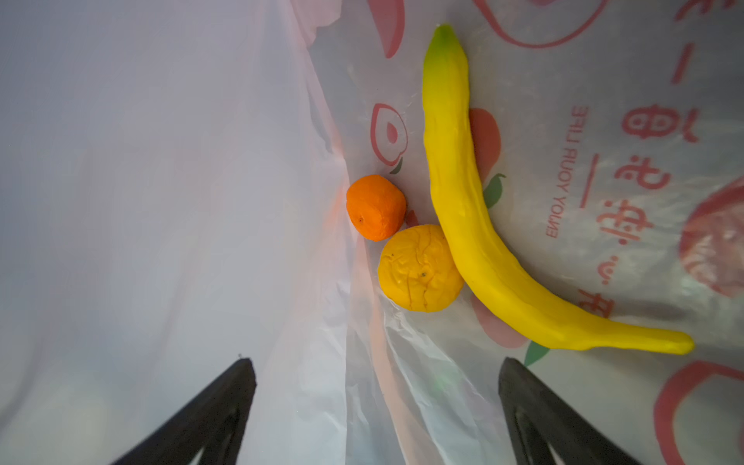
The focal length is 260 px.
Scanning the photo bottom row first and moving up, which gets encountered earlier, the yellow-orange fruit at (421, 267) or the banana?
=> The yellow-orange fruit.
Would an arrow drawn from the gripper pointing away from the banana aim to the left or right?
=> Left.
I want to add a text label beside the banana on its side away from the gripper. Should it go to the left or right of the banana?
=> Right.
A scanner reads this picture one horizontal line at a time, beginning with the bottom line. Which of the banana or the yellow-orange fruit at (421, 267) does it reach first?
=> The yellow-orange fruit.
